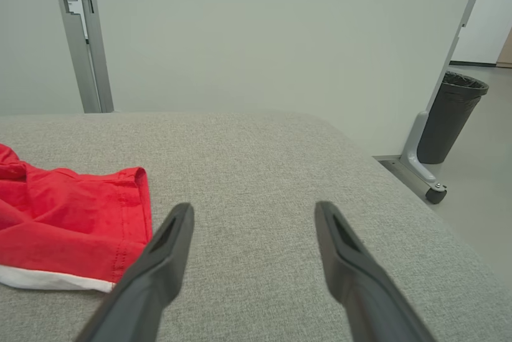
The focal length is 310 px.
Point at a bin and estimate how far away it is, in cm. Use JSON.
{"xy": [463, 90], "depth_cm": 102.3}
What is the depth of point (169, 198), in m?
0.284
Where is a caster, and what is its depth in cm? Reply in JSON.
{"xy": [435, 196], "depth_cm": 98.4}
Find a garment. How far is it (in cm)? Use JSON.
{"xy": [47, 229], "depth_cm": 19.8}
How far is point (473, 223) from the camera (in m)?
0.972
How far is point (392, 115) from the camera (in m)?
0.959
